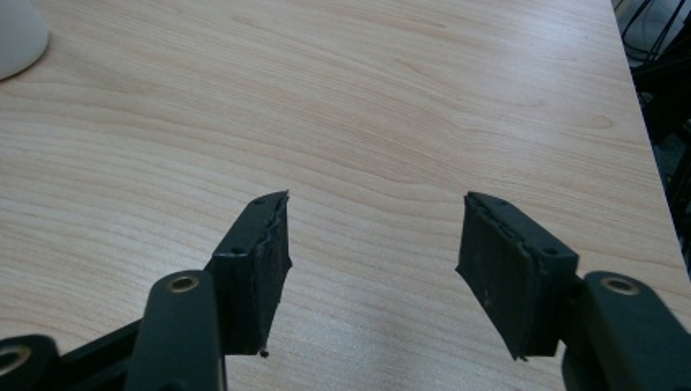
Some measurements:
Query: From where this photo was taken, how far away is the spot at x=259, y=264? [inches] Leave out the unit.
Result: 2.8
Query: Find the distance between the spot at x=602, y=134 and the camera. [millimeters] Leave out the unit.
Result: 209
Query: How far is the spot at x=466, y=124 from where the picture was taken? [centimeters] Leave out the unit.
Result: 20.3
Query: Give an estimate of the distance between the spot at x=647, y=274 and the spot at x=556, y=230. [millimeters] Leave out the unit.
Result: 42
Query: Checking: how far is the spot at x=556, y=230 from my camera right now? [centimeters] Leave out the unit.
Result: 16.7
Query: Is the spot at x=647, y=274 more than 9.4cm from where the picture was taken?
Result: Yes
